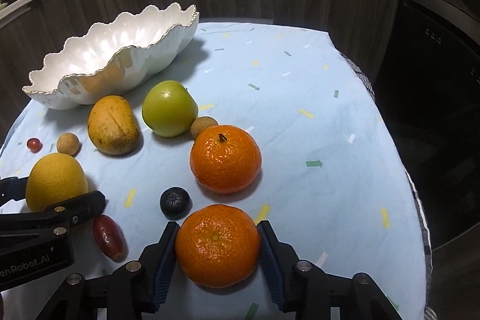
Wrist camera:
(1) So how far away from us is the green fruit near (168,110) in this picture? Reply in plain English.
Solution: Around 15.2 centimeters.
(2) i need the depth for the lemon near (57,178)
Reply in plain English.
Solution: About 11.2 centimeters from the camera.
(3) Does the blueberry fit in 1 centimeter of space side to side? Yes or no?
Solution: no
